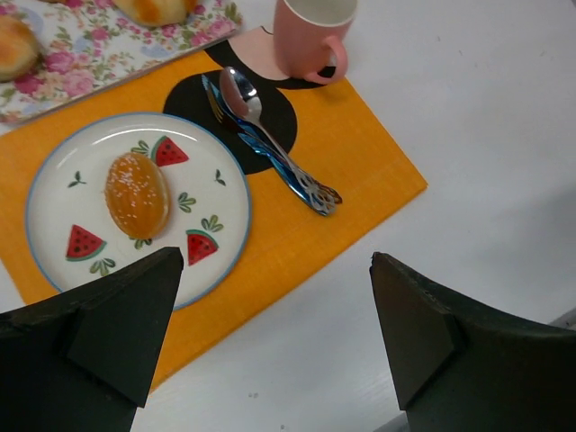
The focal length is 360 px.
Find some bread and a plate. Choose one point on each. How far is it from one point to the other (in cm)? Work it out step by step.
Bread: at (137, 193), depth: about 30.8 cm
Plate: at (76, 243), depth: about 32.8 cm
Difference in the image plane: about 8.0 cm
Depth difference = 32.8 - 30.8 = 2.0 cm
Distance = sqrt(difference in the image plane^2 + depth difference^2) = sqrt(8.0^2 + 2.0^2) = 8.2 cm
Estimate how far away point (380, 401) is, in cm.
35.6
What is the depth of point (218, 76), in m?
0.409
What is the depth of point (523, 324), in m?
0.073
